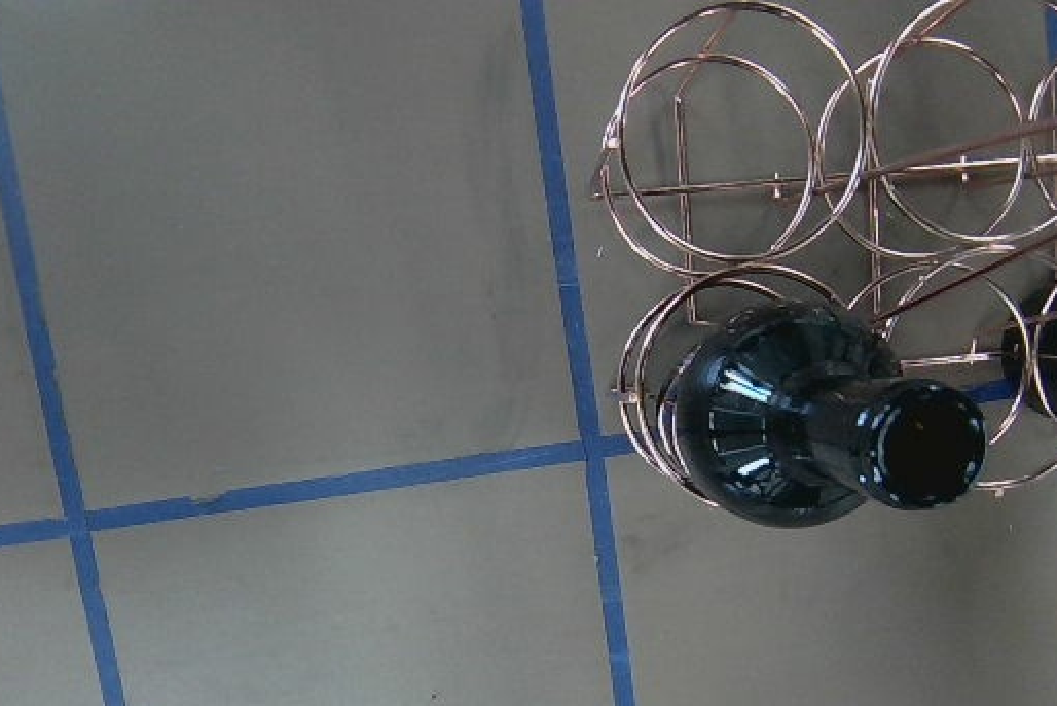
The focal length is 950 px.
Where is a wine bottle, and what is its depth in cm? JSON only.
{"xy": [796, 420], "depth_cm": 25.7}
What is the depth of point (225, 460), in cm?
44.4
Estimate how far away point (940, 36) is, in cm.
43.1
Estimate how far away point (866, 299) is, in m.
0.442
